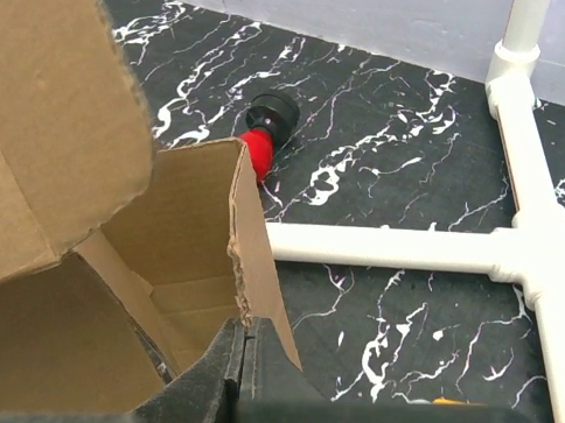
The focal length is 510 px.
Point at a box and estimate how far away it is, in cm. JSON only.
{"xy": [23, 259], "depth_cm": 12.6}
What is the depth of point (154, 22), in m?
0.569
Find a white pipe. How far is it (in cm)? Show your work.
Position in the image: (423, 249)
Edges: (380, 266), (383, 228)
Size in the image = sqrt((383 - 380)^2 + (266 - 228)^2) = 38 px
Actual size: about 2.5 cm
Depth = focal length * actual size / size in the image = 510 * 2.5 / 38 = 33.6 cm
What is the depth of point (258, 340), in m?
0.120
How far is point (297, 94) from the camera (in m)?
0.468
